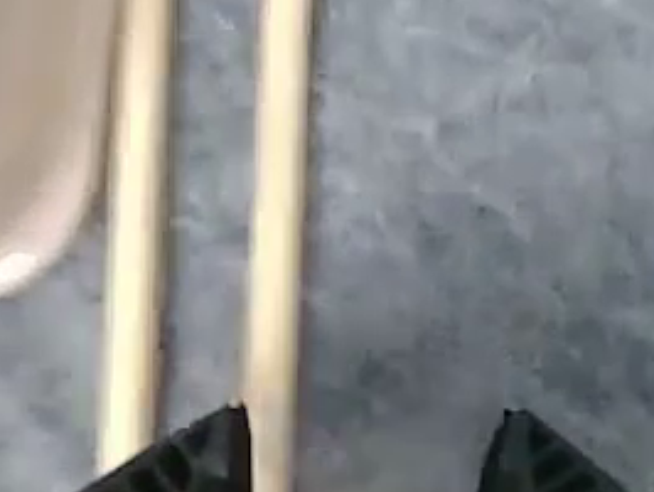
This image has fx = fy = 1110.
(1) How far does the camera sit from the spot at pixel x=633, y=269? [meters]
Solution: 0.128 meters.
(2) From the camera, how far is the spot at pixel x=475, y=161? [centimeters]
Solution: 13.5 centimeters.
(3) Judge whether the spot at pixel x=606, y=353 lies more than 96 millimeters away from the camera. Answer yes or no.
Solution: Yes.
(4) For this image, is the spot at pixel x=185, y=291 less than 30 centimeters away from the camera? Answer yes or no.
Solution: Yes.
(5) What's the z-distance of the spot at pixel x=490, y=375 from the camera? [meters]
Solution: 0.130 meters.
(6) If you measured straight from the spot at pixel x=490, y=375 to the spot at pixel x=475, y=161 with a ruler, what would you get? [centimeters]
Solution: 2.6 centimeters.
